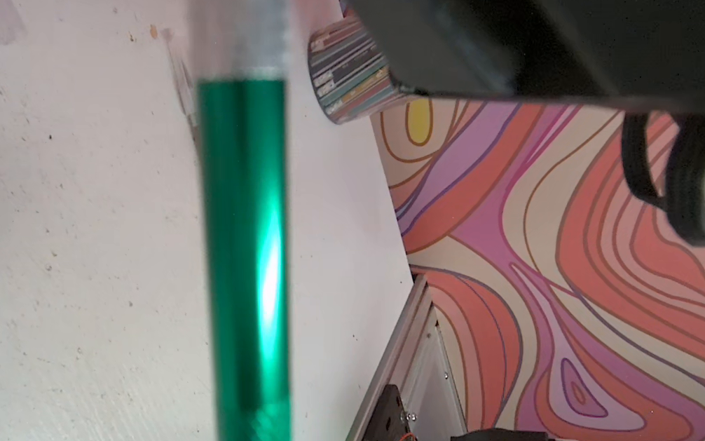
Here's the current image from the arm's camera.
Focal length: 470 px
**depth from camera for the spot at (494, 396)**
71.1 cm, roughly.

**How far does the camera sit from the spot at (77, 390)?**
It's roughly 17.7 cm from the lens.

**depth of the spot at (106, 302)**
Roughly 19.8 cm.

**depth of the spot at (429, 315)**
I'd estimate 65.4 cm.

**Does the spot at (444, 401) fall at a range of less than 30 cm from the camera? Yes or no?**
No.

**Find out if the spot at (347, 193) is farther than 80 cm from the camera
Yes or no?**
No.

